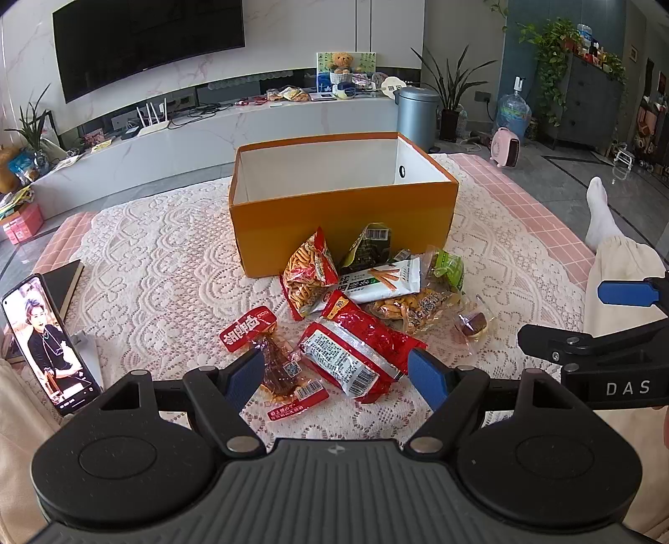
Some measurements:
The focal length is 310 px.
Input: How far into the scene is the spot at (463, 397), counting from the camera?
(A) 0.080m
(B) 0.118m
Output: (A) 0.080m
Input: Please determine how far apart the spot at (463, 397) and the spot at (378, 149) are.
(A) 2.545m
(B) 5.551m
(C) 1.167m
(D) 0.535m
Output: (D) 0.535m
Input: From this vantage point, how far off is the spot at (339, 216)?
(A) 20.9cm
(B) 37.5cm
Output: (B) 37.5cm
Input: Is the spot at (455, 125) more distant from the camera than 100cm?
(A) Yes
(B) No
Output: (A) Yes
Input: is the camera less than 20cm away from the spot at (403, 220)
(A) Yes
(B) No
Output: (B) No
